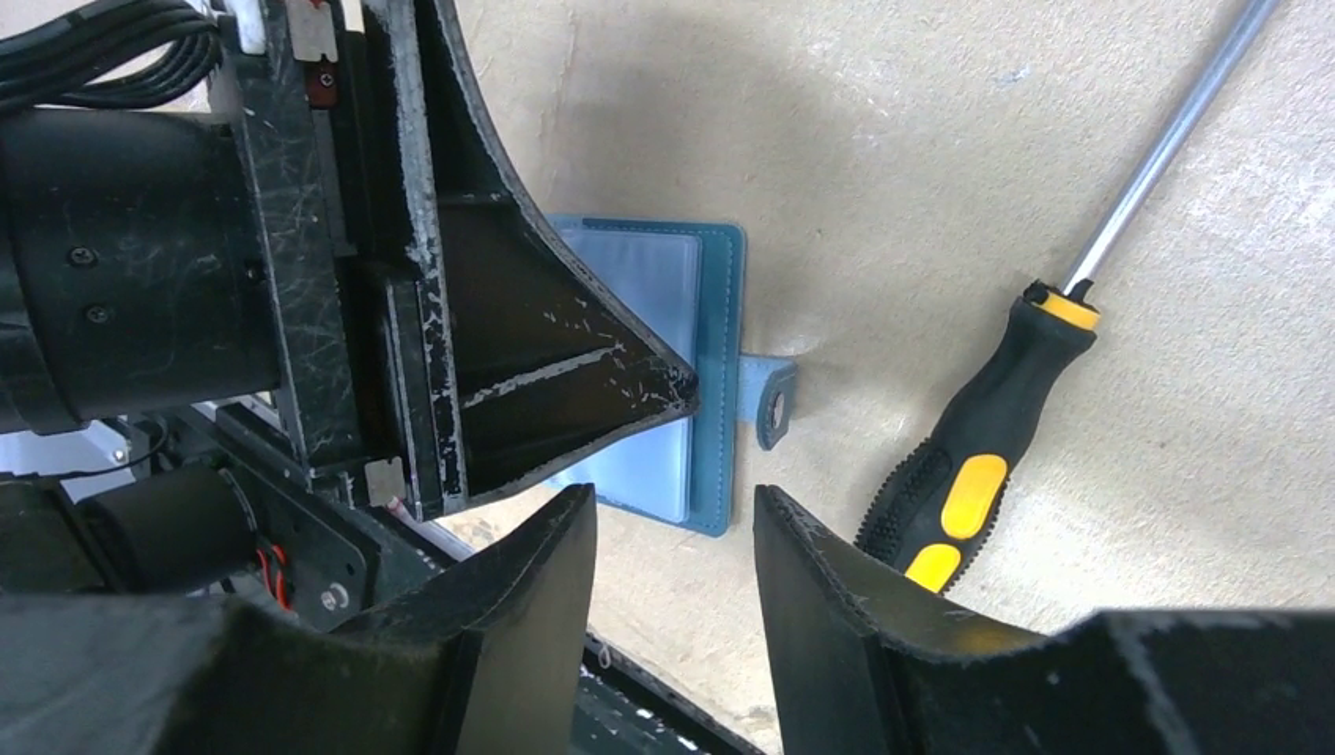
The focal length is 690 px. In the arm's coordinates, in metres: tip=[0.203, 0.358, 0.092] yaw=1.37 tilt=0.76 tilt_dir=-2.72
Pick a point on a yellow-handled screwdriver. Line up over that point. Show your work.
Yellow-handled screwdriver: at (929, 519)
Going straight down, the gripper lands at: (786, 427)
Gap right in the image ≈ 0.047 m
Gap up in the image ≈ -0.014 m
Image right, in the arm's axes = (cos(yaw), sin(yaw)) = (cos(1.37), sin(1.37)) = (0.199, 0.980)
Image up, in the arm's axes = (-sin(yaw), cos(yaw)) = (-0.980, 0.199)
Move = gap right × image right + gap up × image up = 0.047 × (0.199, 0.980) + (-0.014) × (-0.980, 0.199) = (0.023, 0.043) m
New position = tip + move = (0.203, 0.358) + (0.023, 0.043) = (0.226, 0.401) m
Length of the move = √(0.023² + 0.043²) = 0.049 m
Lined up before the move (within 0.02 m)? 0.049 ≥ 0.02, so no
